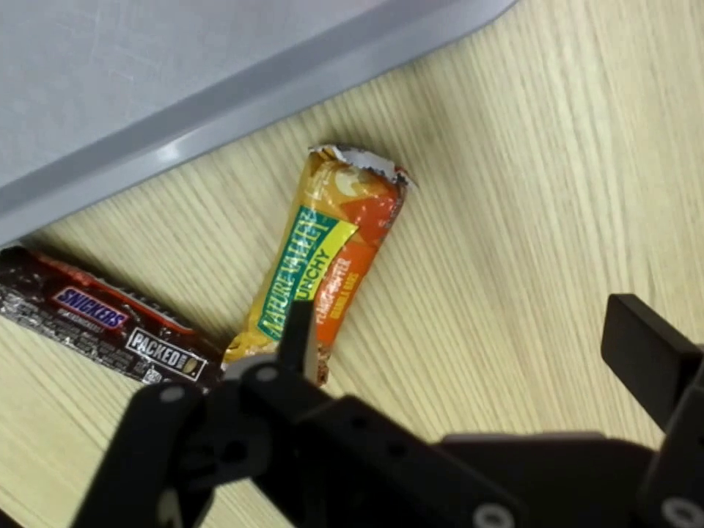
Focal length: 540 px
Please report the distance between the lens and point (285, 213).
Somewhere near 9.5 inches.
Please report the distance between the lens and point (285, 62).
Somewhere near 7.9 inches.
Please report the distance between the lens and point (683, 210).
Somewhere near 9.2 inches.
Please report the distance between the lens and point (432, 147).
Somewhere near 8.8 inches.
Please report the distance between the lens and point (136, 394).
Somewhere near 4.2 inches.
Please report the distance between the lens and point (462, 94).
Somewhere near 8.4 inches.
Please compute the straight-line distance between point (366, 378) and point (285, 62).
Close to 6.5 inches.
